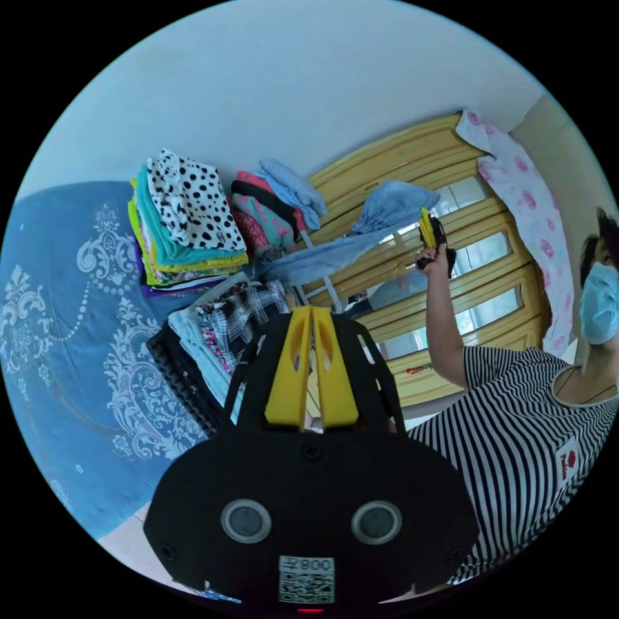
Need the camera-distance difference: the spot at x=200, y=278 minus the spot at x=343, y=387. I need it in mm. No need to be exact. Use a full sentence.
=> Subtracting the depth of the spot at x=343, y=387 from that of the spot at x=200, y=278 gives 797 millimeters.
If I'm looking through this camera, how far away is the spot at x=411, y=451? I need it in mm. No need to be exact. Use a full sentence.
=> The camera depth at the spot at x=411, y=451 is 45 millimeters.
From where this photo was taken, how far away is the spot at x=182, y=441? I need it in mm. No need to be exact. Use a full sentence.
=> From the look of it, the spot at x=182, y=441 is 586 millimeters from the camera.
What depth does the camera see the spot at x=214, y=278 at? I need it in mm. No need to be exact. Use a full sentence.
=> The camera's distance to the spot at x=214, y=278 comes out to 946 millimeters.
